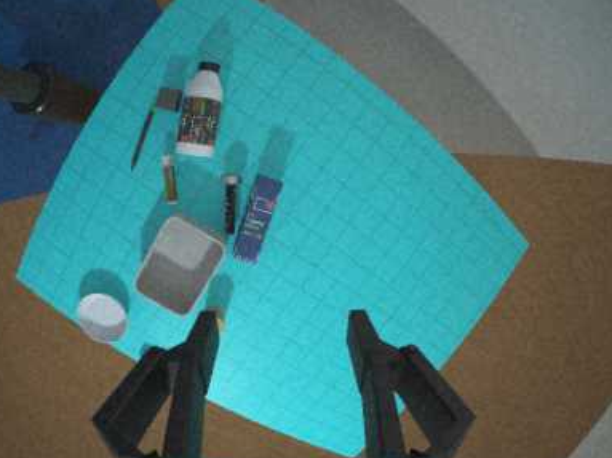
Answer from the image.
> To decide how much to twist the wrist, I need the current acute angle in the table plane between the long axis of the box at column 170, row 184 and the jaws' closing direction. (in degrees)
84°
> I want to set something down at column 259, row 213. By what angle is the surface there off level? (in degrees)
0°
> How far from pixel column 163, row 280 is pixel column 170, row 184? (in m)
0.15 metres
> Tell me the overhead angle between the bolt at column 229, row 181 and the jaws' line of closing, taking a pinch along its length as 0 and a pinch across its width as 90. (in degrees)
87°
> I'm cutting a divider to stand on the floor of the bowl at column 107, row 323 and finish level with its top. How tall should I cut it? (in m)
0.02 metres
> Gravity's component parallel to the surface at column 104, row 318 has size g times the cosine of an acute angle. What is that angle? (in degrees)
90°
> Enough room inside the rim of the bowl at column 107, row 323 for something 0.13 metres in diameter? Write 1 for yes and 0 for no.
0
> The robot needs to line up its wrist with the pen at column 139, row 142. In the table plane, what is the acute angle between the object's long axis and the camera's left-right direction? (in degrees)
68°
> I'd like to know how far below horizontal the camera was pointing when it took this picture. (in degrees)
74°
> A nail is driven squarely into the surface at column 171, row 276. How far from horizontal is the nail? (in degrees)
90°
